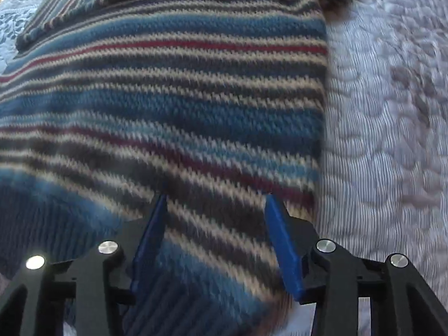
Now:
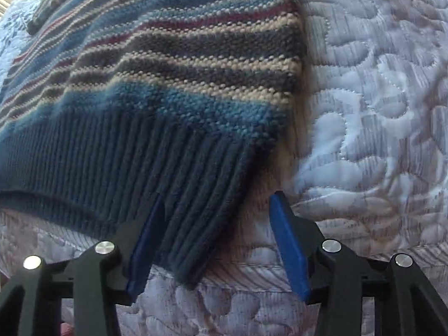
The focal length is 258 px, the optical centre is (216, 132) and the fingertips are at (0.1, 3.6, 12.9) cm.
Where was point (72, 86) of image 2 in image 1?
[57, 176]
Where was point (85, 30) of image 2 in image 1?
[76, 96]
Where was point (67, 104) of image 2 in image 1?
[52, 197]
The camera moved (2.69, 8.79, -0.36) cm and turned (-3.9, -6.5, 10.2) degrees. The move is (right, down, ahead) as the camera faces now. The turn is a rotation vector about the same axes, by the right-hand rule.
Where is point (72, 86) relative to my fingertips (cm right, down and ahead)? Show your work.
Match in image 1: (57, 176)
Lens distortion: too large to triangulate
Depth: about 20.5 cm
Right of the camera: about -13.2 cm
Down from the camera: about -4.2 cm
From the fingertips = (right, down, depth) - fingertips = (-13.2, -4.2, 20.5) - (0.1, 3.6, 12.9) = (-13.3, -7.8, 7.6) cm
Between the fingers? no
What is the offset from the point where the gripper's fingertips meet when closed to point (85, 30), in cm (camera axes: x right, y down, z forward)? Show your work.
Match in image 1: (76, 96)
Lens distortion: too large to triangulate
Depth: about 25.0 cm
Right of the camera: about -15.0 cm
Down from the camera: about -11.7 cm
From the fingertips = (right, down, depth) - fingertips = (-15.0, -11.7, 25.0) - (0.1, 3.6, 12.9) = (-15.1, -15.3, 12.1) cm
Between the fingers? no
